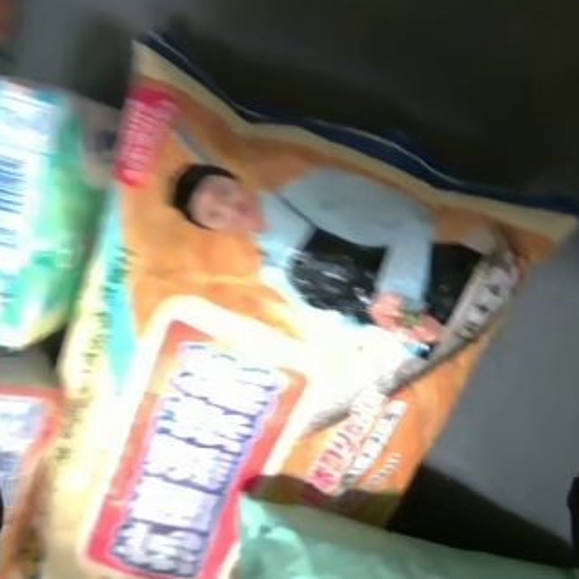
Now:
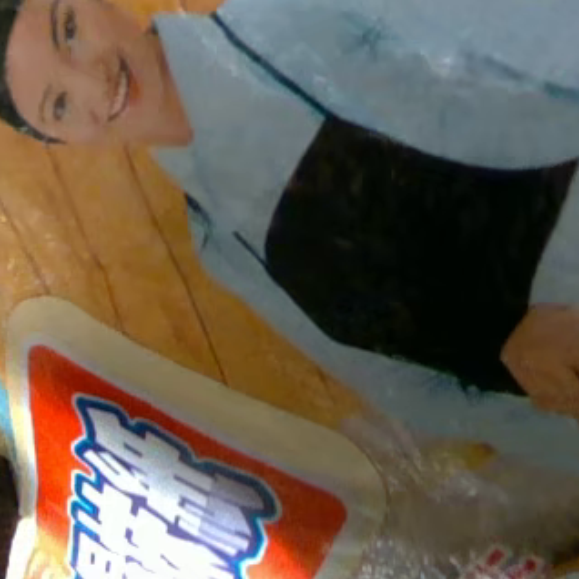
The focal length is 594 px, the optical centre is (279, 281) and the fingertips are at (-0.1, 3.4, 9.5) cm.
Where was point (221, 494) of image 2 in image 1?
[254, 381]
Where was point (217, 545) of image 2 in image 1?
[243, 413]
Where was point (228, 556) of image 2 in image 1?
[253, 415]
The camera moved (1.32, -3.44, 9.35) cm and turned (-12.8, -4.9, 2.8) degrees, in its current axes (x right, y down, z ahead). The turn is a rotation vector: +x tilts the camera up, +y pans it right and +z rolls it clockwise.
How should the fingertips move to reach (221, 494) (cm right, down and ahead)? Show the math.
Same point in image 1: (254, 381)
Lens distortion: small
Without the rotation = (254, 381) rotated by (12.8, 4.9, -2.8) degrees = (307, 247)
Shift in y = 247 − 494 = -247 px
Pixels from centre = 247 − 281 = -34 px
Depth = (focal length × move down − pixels from centre × move ahead) ÷ shift = (594 × (-3.44) − (-34) × 9.35) ÷ (-247) = (-2043.36 − (-317.9)) ÷ (-247) = -1725.46 ÷ (-247) = 7.0 cm
Right of the camera = (x − centre x) × depth ÷ focal length = (221 − 279) × 7.0 ÷ 594 = -0.7 cm
Down from the camera = (y − centre y) × depth ÷ focal length = (494 − 281) × 7.0 ÷ 594 = 2.5 cm
Offset = (right, down, depth) − fingertips = (-0.7, 2.5, 7.0) − (-0.1, 3.4, 9.5) = (-0.6, -0.9, -2.5) cm
Between the fingers? no
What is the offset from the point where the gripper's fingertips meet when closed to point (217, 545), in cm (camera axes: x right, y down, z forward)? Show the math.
Same point in image 1: (243, 413)
Lens distortion: small
Without the rotation = (243, 413) rotated by (12.8, 4.9, -2.8) degrees = (297, 278)
Shift in y = 278 − 545 = -267 px
Pixels from centre = 278 − 281 = -3 px
Depth = (focal length × move down − pixels from centre × move ahead) ÷ shift = (594 × (-3.44) − (-3) × 9.35) ÷ (-267) = (-2043.36 − (-28.05)) ÷ (-267) = -2015.31 ÷ (-267) = 7.5 cm
Right of the camera = (x − centre x) × depth ÷ focal length = (217 − 279) × 7.5 ÷ 594 = -0.8 cm
Down from the camera = (y − centre y) × depth ÷ focal length = (545 − 281) × 7.5 ÷ 594 = 3.3 cm
Offset = (right, down, depth) − fingertips = (-0.8, 3.3, 7.5) − (-0.1, 3.4, 9.5) = (-0.7, -0.1, -2.0) cm
Between the fingers? yes
